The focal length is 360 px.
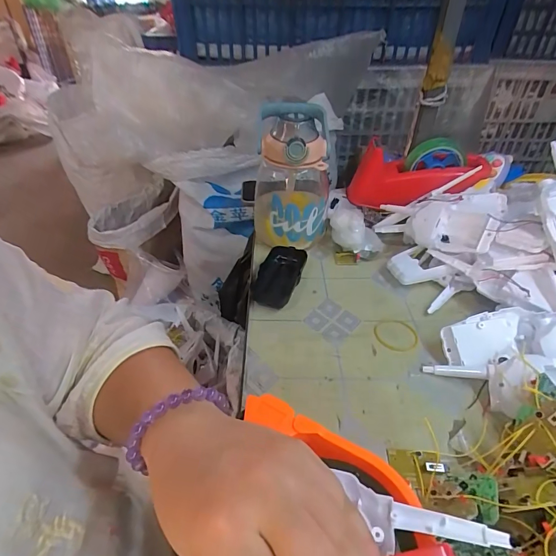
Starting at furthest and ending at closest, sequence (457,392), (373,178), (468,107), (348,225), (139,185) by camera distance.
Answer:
(139,185), (468,107), (373,178), (348,225), (457,392)

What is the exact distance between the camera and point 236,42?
1.02m

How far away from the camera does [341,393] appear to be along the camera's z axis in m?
0.36

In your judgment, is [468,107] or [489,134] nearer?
[468,107]

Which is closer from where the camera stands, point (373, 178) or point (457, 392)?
point (457, 392)

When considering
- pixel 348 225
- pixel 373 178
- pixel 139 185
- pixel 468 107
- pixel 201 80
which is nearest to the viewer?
pixel 348 225

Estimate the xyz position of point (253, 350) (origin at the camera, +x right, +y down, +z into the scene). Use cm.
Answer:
(-2.7, 8.0, 39.6)

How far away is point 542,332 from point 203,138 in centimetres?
66.0

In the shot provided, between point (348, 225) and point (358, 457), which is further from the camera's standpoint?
point (348, 225)

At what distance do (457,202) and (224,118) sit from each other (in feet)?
1.48

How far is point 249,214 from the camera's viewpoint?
2.424 feet

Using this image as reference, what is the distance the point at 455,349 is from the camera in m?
0.38

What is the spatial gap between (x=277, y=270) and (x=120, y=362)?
0.27 meters

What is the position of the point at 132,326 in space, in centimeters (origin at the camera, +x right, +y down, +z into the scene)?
(-12.5, 4.1, 31.0)

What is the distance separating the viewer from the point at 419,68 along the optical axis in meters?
0.84

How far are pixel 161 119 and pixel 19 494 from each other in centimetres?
74.4

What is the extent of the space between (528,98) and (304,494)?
1296mm

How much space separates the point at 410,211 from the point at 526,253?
15.8cm

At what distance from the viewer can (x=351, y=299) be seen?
0.47 metres

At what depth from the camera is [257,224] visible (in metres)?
0.57

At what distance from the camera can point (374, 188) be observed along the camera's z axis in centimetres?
59.3

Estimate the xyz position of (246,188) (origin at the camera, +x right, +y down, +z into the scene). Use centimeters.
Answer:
(-6.4, -18.2, 73.1)

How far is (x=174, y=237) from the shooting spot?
3.418ft
